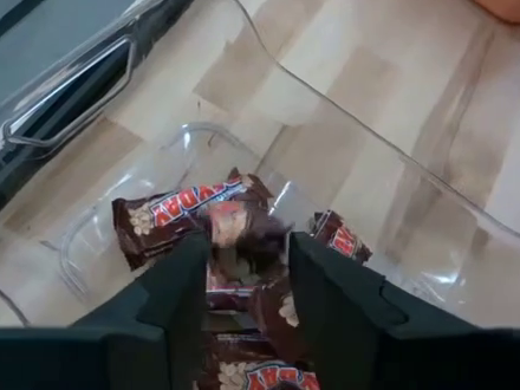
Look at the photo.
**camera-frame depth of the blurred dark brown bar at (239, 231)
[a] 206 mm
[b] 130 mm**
[a]

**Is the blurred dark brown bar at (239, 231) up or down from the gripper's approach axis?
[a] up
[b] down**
[b]

